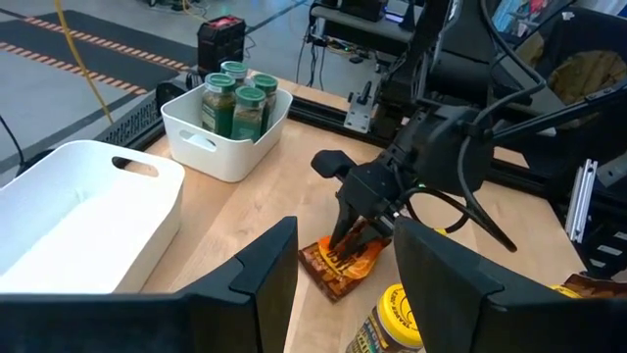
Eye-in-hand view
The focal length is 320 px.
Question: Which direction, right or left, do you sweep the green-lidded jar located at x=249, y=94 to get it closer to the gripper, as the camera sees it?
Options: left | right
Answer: right

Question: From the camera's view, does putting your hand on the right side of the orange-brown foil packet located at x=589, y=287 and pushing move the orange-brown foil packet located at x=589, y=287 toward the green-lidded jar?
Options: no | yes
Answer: yes

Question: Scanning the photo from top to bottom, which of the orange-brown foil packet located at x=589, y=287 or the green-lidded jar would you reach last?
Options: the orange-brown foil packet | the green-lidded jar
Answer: the orange-brown foil packet

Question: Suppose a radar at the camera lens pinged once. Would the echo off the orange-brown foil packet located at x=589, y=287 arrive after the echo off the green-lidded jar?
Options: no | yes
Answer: no

